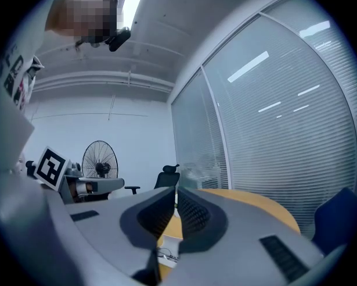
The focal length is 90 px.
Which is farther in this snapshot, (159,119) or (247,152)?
(159,119)

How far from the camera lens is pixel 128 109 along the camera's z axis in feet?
5.689

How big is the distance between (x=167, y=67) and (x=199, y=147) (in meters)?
2.277

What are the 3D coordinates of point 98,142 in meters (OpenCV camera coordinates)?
(-1.197, -0.013, 1.029)

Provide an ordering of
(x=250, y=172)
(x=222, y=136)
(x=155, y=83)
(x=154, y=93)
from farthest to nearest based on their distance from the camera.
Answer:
1. (x=154, y=93)
2. (x=155, y=83)
3. (x=222, y=136)
4. (x=250, y=172)

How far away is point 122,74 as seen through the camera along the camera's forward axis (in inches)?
49.80

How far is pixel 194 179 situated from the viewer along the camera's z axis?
4.168ft

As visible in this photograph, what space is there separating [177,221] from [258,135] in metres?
0.835

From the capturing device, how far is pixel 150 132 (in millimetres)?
1814

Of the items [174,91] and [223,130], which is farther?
[174,91]

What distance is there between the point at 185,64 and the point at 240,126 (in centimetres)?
165.7

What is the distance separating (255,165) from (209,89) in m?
0.982

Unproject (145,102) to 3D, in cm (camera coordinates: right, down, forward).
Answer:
(-81.7, -99.8, 196.1)

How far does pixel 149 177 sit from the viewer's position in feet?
5.166

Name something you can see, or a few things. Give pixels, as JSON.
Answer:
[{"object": "case", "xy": [169, 256]}]

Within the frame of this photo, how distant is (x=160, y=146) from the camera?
1822 millimetres

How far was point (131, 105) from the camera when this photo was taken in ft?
5.874

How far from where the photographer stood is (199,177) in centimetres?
117.1
